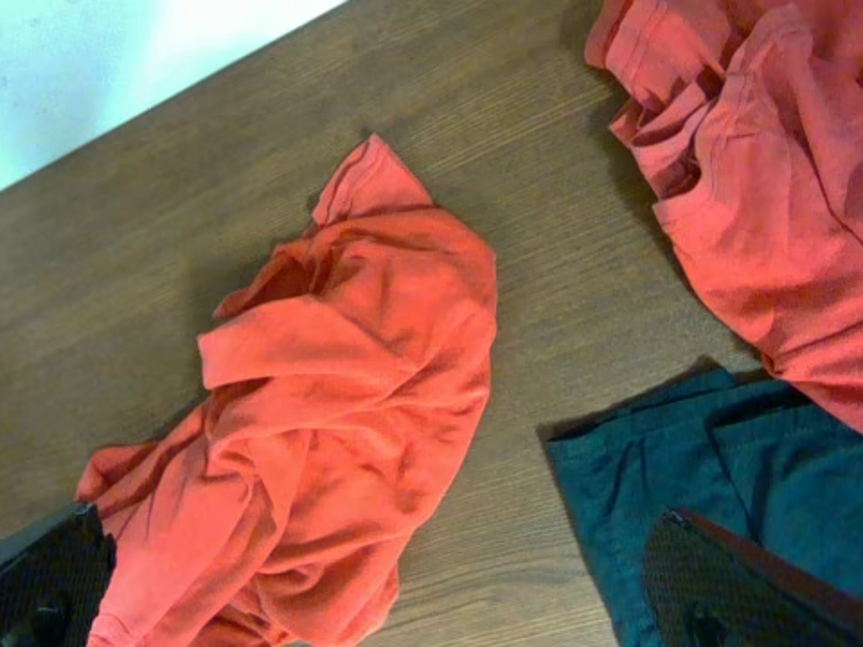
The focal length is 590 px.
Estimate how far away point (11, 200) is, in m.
0.487
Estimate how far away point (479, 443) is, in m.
0.381
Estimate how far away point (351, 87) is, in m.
0.416
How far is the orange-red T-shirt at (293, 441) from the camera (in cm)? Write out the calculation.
True span ≈ 16.2 cm
Endpoints: (202, 365), (409, 538)
Span in pixels = √((409 - 202)² + (538 - 365)²) = 270 px
Distance = focal length · true span / span in pixels = 590 · 16.2 / 270 = 35.4 cm
